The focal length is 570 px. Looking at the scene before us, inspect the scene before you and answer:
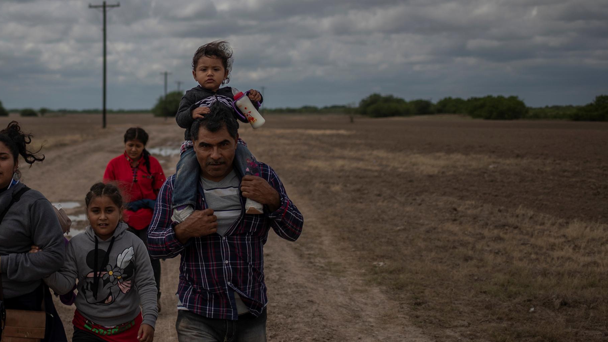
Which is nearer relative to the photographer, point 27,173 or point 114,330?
point 114,330

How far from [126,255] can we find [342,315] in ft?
11.5

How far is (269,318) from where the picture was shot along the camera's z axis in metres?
6.33

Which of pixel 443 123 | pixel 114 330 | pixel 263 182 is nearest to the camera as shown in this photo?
pixel 263 182

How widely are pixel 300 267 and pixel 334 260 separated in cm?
82

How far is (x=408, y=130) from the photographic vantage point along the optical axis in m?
59.6

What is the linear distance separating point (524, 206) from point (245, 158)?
12.1 metres

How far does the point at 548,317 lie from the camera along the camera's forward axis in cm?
672

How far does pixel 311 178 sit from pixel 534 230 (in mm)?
9374

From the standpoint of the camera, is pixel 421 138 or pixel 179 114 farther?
pixel 421 138

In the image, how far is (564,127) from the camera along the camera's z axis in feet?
154

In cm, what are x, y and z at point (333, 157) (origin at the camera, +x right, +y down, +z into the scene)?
(145, -71, 2869)

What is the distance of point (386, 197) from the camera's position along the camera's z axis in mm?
15698

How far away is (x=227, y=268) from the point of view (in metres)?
2.88

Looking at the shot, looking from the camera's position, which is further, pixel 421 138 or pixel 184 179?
pixel 421 138

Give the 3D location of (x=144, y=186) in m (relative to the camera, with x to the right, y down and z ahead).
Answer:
(-1.69, 0.17, 5.94)

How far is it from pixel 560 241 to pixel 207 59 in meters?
8.58

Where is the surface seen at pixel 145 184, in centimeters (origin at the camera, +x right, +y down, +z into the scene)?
(-167, 15, 596)

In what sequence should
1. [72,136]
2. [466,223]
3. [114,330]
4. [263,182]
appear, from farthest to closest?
1. [72,136]
2. [466,223]
3. [114,330]
4. [263,182]

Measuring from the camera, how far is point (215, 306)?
286cm

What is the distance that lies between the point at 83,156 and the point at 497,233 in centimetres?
1883

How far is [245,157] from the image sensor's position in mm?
3072

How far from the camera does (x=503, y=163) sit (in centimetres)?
2317
